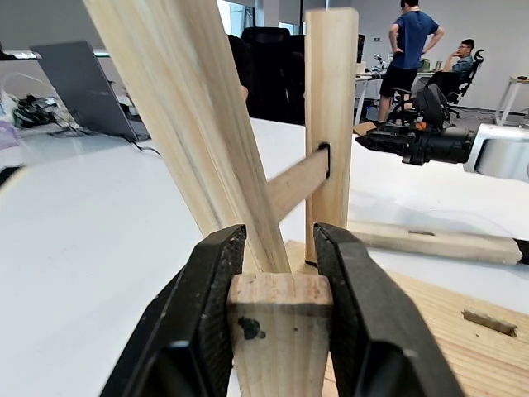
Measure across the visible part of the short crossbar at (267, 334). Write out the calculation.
Actual span ≈ 2.9 cm
Edge pixels: (231, 334), (329, 334)
Apparent span = 329 − 231 = 98 px
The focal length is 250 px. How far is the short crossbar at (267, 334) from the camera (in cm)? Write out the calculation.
Distance from the camera = focal length × actual span / apparent span = 250 × 2.9 / 98 = 7.4 cm
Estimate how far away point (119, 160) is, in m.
0.57
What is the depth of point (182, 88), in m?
0.08
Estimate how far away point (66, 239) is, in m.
0.32
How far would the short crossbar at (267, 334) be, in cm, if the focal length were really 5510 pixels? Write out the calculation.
Distance from the camera = focal length × actual span / apparent span = 5510 × 2.9 / 98 = 163.1 cm
